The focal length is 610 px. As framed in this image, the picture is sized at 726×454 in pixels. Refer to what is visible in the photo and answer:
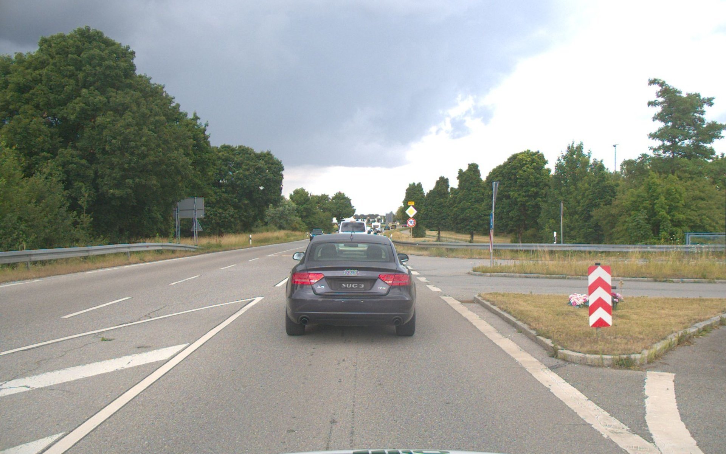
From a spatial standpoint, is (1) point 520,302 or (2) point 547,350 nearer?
(2) point 547,350

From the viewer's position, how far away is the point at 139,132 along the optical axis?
32.4 m

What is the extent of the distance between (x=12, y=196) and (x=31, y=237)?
1.40 metres

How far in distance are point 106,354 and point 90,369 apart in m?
0.81

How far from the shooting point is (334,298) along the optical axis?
7.68 m

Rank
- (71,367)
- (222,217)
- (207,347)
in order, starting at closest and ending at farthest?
(71,367) → (207,347) → (222,217)

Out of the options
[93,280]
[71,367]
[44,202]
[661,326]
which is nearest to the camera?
[71,367]

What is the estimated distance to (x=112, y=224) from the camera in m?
35.2

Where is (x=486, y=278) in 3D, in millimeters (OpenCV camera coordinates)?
(3751, 1670, 19423)

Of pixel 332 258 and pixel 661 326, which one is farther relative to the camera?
pixel 661 326

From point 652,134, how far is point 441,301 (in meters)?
30.3

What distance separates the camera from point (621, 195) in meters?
35.6

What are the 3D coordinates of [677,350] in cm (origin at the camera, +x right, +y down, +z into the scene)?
(391, 154, 775)

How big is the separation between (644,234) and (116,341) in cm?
3103

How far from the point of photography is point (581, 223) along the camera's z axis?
161ft

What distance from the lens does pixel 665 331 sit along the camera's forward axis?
8479 millimetres

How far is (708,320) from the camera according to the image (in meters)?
9.74

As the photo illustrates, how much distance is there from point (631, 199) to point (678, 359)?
28168 mm

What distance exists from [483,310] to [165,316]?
5.75 meters

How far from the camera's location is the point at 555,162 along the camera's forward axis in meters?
53.5

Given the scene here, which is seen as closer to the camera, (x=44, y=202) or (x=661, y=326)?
(x=661, y=326)

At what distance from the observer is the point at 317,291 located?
7685 millimetres

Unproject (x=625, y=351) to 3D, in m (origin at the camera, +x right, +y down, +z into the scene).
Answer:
(3.02, 1.43, 7.16)
